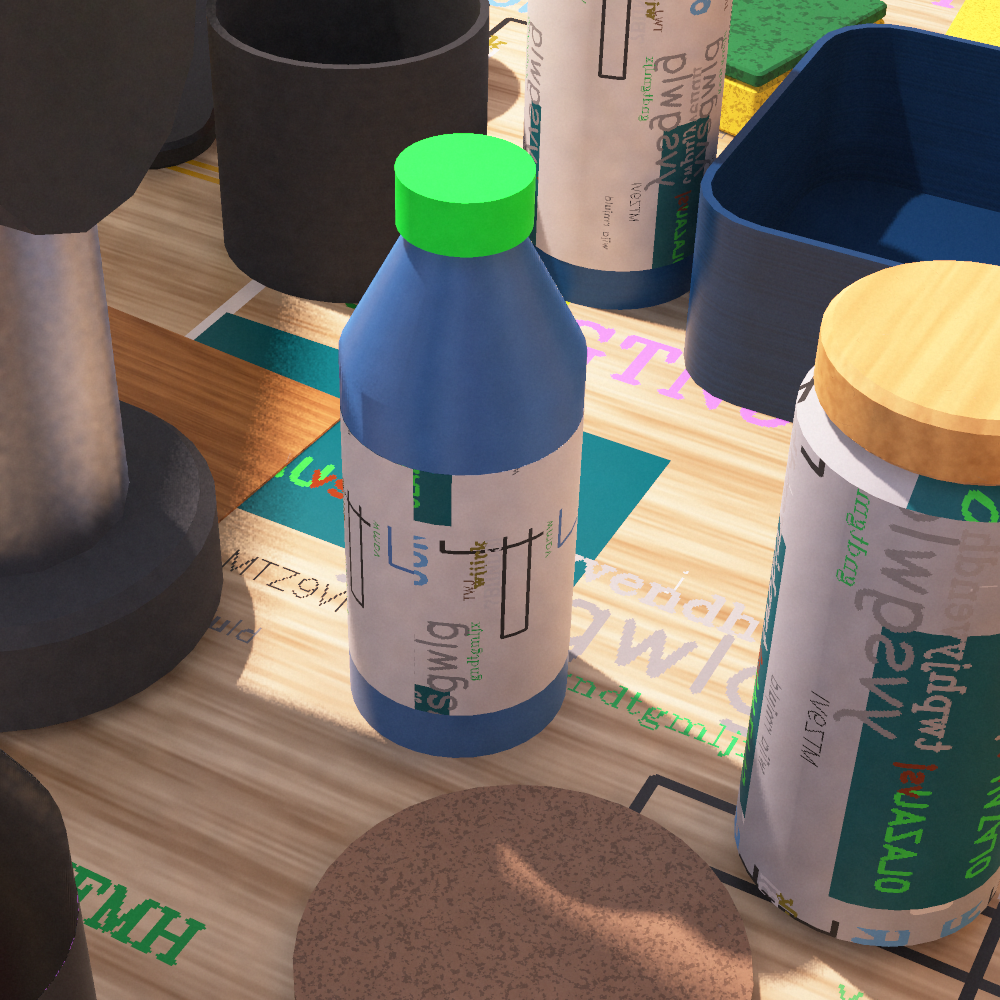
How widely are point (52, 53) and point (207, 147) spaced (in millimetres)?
330

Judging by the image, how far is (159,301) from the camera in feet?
2.095

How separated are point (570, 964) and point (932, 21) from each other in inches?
20.67

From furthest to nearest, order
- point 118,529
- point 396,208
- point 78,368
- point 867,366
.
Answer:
point 118,529 > point 78,368 > point 396,208 > point 867,366

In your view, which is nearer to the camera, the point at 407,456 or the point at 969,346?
the point at 969,346

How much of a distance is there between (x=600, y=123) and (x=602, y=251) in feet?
0.151

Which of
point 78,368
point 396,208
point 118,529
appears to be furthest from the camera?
point 118,529

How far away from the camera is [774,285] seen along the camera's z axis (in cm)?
56.9

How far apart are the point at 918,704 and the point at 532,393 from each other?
105 millimetres

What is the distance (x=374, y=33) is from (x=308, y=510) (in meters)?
0.204

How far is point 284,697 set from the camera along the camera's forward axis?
49.7 centimetres

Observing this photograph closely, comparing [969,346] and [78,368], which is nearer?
[969,346]

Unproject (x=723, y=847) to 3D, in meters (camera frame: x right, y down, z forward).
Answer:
(0.053, 0.083, 0.461)

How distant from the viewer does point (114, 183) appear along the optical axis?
423 mm

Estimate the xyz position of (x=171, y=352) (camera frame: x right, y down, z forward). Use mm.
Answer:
(-105, -47, 614)

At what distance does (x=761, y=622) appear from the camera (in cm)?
52.3

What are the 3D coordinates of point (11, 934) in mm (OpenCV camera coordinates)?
(-76, 68, 301)

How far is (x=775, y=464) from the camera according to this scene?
0.578 m

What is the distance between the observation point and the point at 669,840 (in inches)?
17.98

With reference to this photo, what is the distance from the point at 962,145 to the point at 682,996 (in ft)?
1.218

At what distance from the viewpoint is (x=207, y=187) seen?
697 mm

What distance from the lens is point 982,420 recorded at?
345 millimetres
